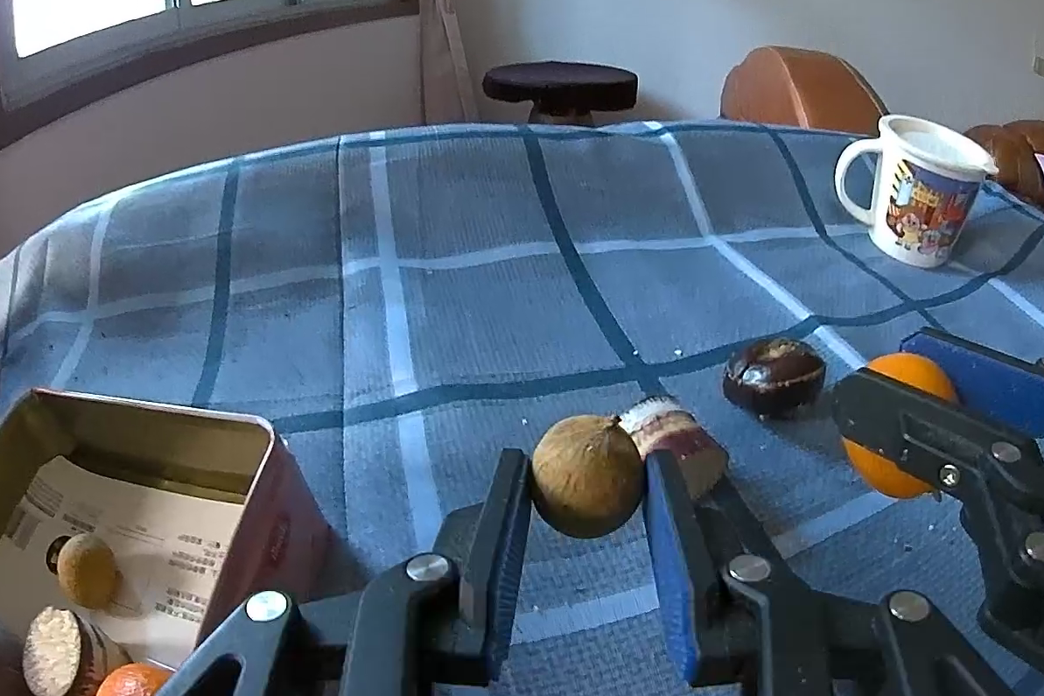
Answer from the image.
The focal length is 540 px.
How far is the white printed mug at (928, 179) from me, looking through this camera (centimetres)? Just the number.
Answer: 31.3
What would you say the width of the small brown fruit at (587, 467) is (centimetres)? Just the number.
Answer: 2.3
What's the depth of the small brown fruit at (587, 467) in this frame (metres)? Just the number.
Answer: 0.108
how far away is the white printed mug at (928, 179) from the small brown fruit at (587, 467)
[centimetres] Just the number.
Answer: 34.6
